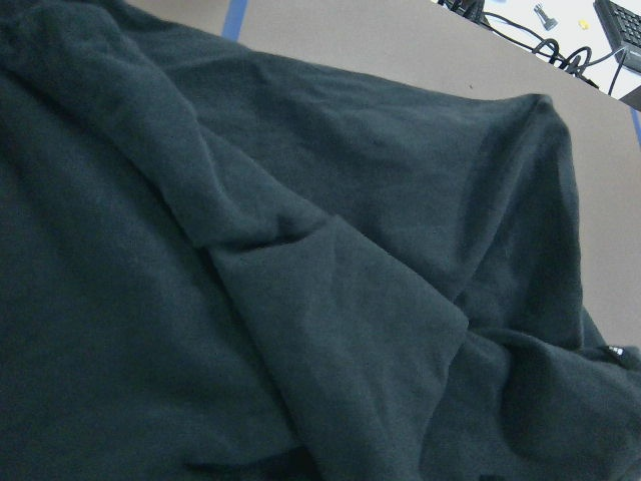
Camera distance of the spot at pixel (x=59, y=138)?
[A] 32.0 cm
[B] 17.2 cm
B
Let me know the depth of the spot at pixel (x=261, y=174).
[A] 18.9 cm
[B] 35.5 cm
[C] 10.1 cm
A
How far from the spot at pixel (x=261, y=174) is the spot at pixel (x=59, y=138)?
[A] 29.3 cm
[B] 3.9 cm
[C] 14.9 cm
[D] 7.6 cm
D
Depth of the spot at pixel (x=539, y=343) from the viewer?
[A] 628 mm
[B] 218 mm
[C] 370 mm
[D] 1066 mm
B
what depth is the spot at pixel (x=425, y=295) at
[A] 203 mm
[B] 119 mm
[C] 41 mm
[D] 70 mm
A
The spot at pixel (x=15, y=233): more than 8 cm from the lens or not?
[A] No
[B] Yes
B
